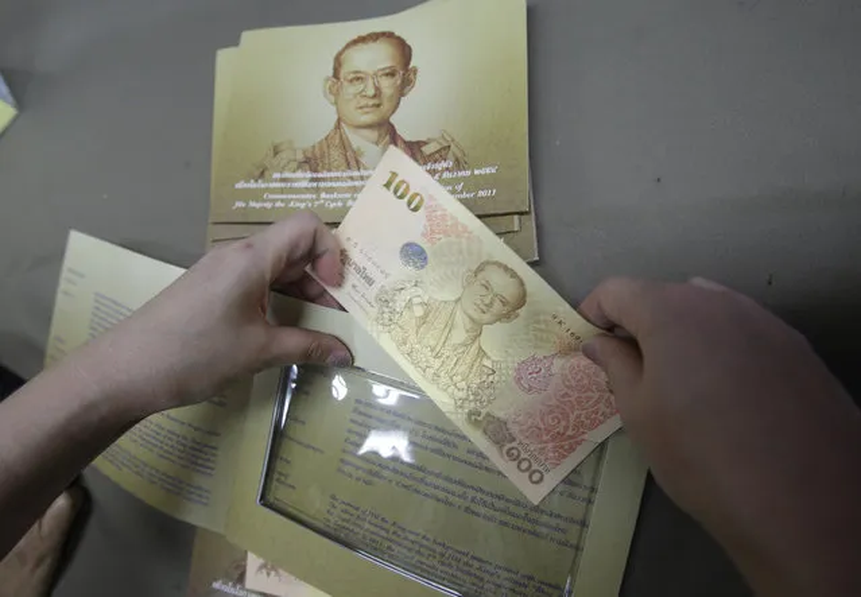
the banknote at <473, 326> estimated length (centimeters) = 15
